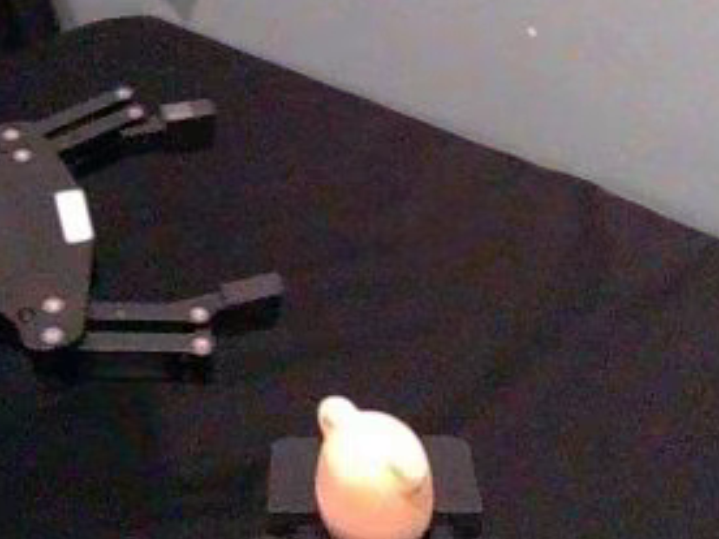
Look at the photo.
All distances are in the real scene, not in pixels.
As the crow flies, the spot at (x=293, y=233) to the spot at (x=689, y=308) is 7.7 in.
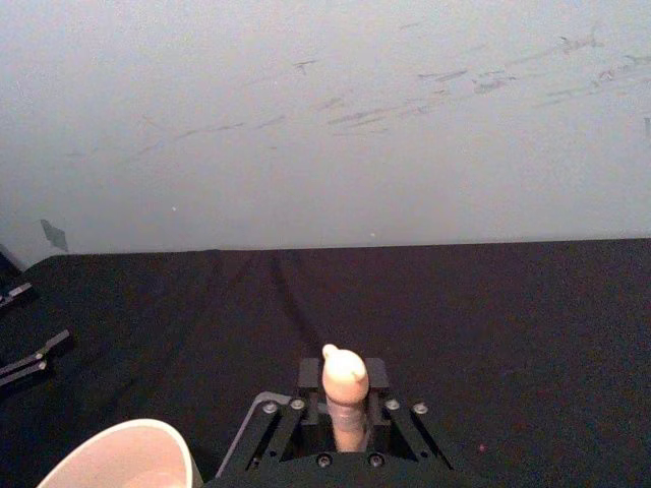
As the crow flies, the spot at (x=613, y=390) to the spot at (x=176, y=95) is 18.9 in.
